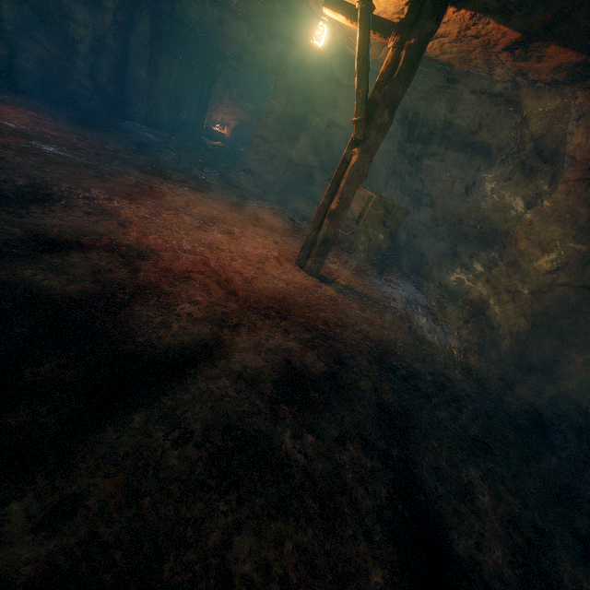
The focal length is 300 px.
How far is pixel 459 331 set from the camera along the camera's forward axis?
21.1 ft

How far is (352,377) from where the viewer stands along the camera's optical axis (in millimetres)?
3615

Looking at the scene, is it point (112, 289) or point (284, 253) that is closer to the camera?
point (112, 289)

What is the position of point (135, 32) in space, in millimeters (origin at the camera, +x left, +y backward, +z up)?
(6528, -12109, 10766)

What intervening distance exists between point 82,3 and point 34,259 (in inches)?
504

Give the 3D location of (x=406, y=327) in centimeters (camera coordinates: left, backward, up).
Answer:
(-212, -562, -62)

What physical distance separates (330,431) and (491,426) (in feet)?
8.98

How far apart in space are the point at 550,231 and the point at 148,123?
52.5 ft

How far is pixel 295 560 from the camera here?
1.82 meters

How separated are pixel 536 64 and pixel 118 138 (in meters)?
10.4

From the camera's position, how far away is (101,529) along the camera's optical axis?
160 cm

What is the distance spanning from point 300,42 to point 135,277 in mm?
11633

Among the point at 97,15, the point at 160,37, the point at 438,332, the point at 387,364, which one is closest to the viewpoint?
the point at 387,364

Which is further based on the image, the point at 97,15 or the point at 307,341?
the point at 97,15

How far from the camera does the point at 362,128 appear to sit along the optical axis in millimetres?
4906

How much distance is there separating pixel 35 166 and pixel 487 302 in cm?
901

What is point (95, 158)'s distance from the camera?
22.7 feet

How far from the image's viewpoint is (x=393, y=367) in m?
4.37

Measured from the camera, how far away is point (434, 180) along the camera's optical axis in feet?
34.8

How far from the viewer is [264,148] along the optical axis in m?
13.1

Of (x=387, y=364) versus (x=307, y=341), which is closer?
(x=307, y=341)

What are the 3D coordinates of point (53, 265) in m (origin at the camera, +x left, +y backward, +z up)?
(2.68, -3.27, 0.32)

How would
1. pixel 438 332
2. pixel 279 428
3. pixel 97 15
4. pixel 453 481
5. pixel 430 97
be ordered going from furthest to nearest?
pixel 97 15 → pixel 430 97 → pixel 438 332 → pixel 453 481 → pixel 279 428
